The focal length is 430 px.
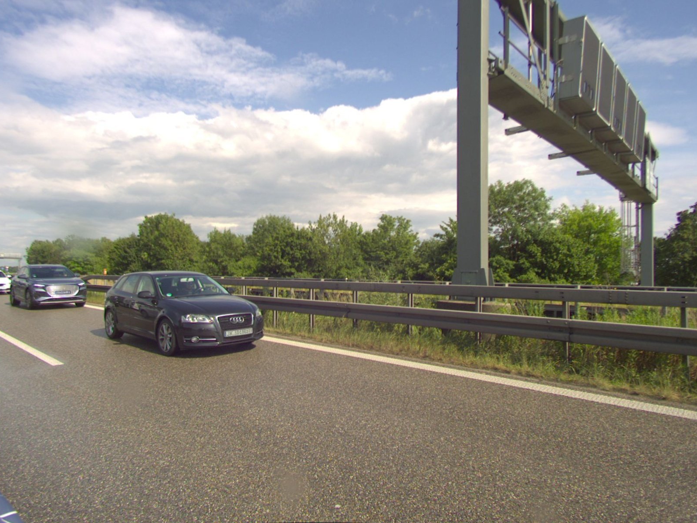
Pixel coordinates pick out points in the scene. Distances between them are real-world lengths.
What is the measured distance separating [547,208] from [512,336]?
29.7m

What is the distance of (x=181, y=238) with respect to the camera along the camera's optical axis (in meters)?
69.1

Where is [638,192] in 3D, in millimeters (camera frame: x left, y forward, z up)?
(-13328, 21111, 3109)

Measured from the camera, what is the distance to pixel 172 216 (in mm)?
70791

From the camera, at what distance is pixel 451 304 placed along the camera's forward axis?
27.2ft

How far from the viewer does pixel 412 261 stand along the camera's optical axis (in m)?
38.8

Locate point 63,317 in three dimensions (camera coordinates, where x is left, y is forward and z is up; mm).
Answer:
(8598, 12516, -1654)

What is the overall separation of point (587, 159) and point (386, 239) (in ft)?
101

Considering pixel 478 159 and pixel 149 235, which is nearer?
pixel 478 159

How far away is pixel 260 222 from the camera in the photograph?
58118mm

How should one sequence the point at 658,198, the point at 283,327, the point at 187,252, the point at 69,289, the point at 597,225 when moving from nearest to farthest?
the point at 283,327 < the point at 69,289 < the point at 658,198 < the point at 597,225 < the point at 187,252

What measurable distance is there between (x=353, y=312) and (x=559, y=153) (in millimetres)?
10439

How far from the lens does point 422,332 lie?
27.2 ft

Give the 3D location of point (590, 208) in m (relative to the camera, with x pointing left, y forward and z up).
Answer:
(-21.39, 40.30, 4.59)

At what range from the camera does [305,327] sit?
31.7ft

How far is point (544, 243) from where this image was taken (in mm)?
32591

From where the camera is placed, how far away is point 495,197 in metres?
34.0

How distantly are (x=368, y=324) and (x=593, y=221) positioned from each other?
122 feet

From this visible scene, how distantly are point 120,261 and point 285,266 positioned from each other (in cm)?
4460

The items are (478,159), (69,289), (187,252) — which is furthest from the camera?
(187,252)

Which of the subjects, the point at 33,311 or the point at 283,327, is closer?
the point at 283,327

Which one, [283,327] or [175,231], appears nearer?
[283,327]

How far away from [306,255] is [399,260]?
433 inches
